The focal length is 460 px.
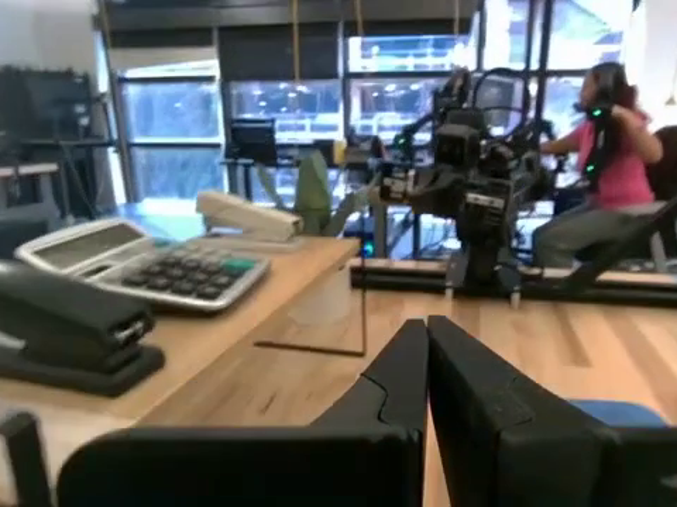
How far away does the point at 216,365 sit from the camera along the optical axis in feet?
0.886

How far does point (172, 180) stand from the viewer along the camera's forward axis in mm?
4720

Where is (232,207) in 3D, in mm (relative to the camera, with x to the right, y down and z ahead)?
(-109, -47, 488)

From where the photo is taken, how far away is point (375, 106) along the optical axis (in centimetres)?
423.4

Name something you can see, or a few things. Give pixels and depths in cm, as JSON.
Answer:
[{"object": "table", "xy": [562, 338], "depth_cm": 58.3}]

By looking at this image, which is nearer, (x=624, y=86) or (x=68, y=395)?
(x=68, y=395)

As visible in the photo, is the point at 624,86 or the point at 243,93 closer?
the point at 624,86

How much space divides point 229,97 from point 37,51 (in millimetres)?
1544

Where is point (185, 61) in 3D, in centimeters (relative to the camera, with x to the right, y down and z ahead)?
(-144.8, -184.1, 452.6)

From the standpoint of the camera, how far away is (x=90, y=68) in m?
4.455

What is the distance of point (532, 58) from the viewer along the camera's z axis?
3.762 meters

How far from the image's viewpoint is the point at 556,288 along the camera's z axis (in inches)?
28.14

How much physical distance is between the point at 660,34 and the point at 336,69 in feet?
8.782

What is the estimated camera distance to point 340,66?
4233 millimetres

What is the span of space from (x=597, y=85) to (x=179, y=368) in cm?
220.5

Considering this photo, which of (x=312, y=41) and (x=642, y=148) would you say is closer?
(x=642, y=148)

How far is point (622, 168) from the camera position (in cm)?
186.8

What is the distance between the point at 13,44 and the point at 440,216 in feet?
15.022
